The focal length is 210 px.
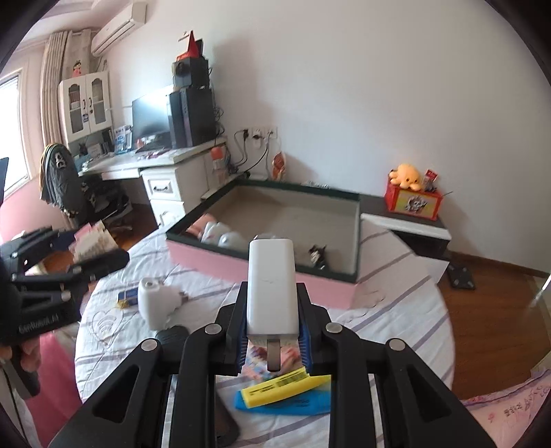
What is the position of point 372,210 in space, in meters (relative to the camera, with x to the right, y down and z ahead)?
(0.567, -0.144, 1.090)

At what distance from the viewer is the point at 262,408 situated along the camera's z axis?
0.145 m

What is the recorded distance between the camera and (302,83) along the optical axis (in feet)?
3.358

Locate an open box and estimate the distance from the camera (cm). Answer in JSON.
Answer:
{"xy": [241, 272], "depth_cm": 27.5}

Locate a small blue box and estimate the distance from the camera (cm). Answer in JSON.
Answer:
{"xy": [127, 296], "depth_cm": 24.8}

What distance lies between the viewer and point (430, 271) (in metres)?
0.985

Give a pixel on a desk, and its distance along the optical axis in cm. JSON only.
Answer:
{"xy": [165, 162], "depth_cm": 97.7}

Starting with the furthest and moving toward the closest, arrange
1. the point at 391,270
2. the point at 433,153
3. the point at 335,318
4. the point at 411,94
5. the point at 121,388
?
the point at 433,153, the point at 411,94, the point at 391,270, the point at 335,318, the point at 121,388

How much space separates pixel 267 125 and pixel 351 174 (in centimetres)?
62.4

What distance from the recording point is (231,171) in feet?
4.800

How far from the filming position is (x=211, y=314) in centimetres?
24.8

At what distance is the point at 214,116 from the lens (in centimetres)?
123.2

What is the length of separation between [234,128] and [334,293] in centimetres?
139.1

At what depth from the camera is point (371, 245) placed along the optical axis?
1.124 feet

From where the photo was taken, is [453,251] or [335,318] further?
[453,251]

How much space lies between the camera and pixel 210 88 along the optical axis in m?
1.099

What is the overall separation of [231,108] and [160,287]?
1380 mm

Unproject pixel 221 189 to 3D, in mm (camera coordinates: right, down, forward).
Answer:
(-105, -99, 433)

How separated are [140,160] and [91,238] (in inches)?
48.91

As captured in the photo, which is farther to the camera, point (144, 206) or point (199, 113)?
point (144, 206)

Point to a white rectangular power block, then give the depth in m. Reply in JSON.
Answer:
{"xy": [271, 286], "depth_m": 0.092}

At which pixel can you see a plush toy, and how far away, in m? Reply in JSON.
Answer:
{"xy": [406, 175], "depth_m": 0.951}
